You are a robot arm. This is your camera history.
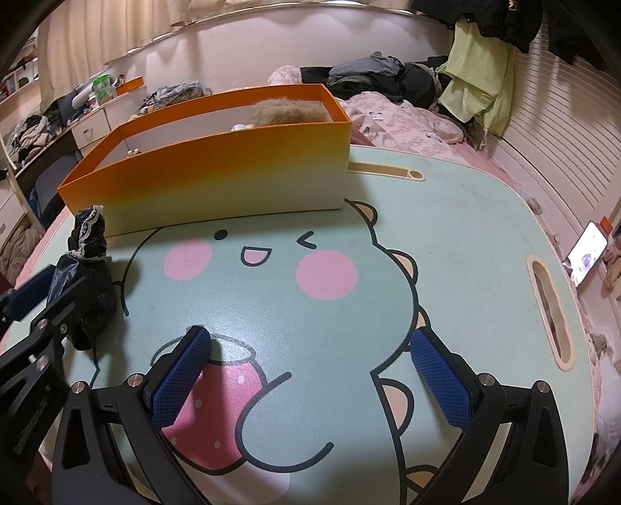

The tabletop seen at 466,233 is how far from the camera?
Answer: 6.2 inches
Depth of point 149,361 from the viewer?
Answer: 4.0 inches
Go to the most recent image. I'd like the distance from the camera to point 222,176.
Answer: 5.5 inches
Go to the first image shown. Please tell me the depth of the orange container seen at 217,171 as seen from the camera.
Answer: 5.3 inches
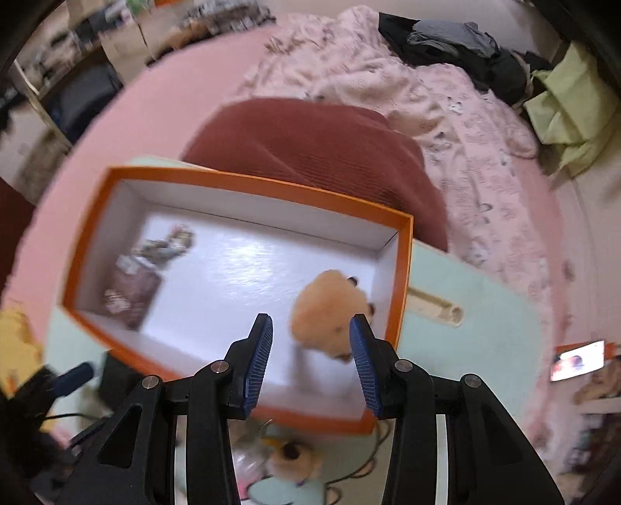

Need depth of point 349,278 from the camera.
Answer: 7.3 inches
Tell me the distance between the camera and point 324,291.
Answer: 6.0 inches
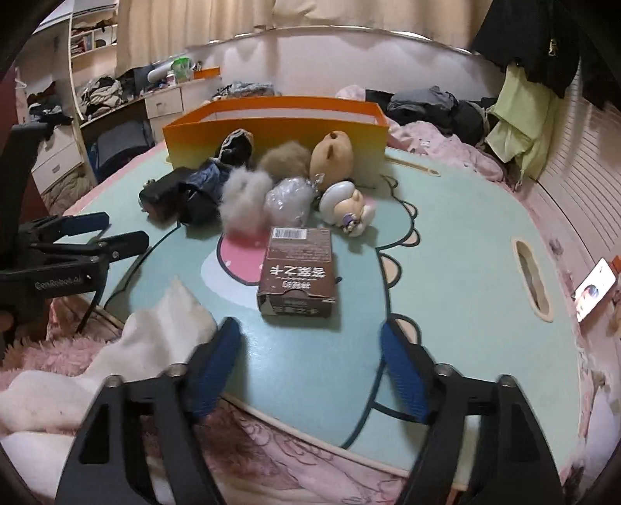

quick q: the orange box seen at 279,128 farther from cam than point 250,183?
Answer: yes
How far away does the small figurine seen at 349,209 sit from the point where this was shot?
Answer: 6.2 inches
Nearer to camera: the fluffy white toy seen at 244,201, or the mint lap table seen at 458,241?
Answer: the fluffy white toy
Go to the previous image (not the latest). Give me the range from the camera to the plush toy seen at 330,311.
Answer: 5.9 inches
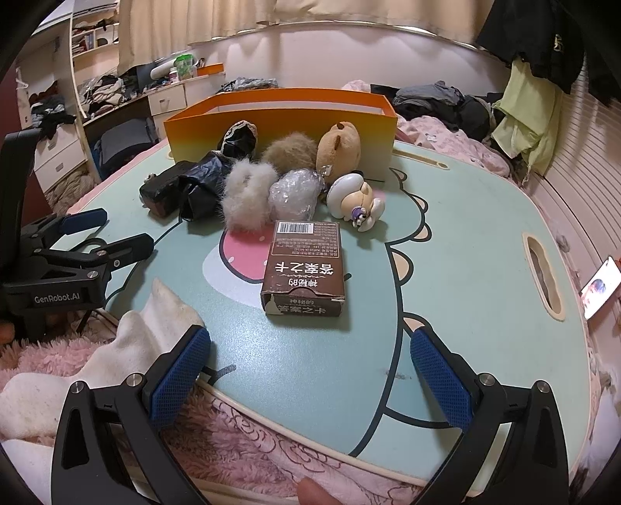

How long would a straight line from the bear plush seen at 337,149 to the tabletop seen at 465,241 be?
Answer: 4.8 inches
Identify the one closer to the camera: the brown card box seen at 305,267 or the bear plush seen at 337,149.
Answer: the brown card box
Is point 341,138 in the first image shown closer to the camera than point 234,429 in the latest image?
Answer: no
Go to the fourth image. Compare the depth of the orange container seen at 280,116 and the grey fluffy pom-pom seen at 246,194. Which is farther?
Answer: the orange container
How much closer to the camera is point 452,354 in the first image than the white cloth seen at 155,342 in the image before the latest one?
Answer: 0.8 inches
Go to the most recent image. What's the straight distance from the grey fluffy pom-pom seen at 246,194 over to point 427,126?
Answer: 34.8 inches
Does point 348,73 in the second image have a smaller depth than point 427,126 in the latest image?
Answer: yes
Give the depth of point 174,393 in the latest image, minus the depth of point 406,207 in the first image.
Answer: -4.3 inches
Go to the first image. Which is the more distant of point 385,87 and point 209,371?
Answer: point 385,87
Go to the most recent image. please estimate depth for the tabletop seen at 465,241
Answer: 6.3 inches
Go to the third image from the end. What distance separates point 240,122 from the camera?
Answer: 8.8 inches
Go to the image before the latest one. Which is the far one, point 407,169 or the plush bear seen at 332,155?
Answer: point 407,169
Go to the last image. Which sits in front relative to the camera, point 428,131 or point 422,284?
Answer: point 422,284
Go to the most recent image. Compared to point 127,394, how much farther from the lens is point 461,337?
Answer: 2.2 inches
